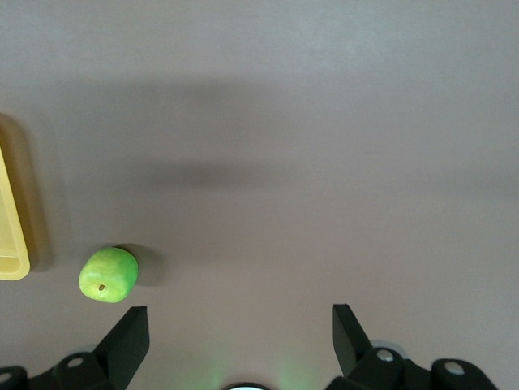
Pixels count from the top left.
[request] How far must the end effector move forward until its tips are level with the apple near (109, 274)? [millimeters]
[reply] 278
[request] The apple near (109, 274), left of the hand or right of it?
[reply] left
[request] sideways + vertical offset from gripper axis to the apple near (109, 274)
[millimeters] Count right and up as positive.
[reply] [-205, -84]
